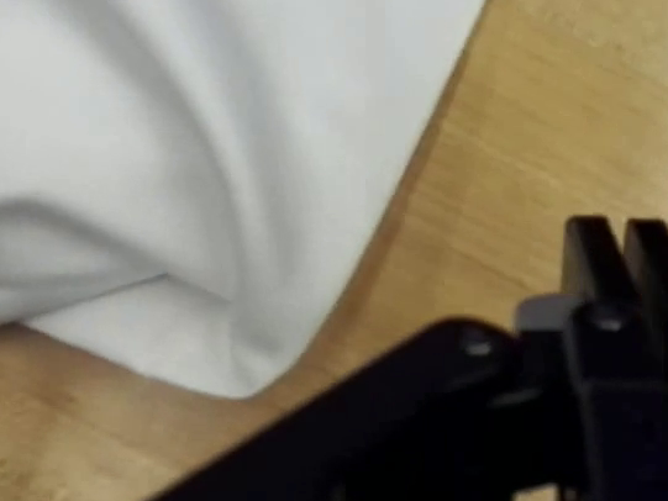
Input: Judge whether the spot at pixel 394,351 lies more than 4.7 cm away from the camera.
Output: Yes.
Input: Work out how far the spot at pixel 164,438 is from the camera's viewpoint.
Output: Around 25.5 cm.
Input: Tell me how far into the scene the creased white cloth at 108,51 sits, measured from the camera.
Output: 22.9 cm.
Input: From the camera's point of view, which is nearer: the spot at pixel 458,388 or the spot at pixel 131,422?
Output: The nearer one is the spot at pixel 458,388.
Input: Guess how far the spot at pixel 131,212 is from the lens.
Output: That's 23.0 cm.
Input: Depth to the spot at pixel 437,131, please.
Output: 26.1 cm or so.
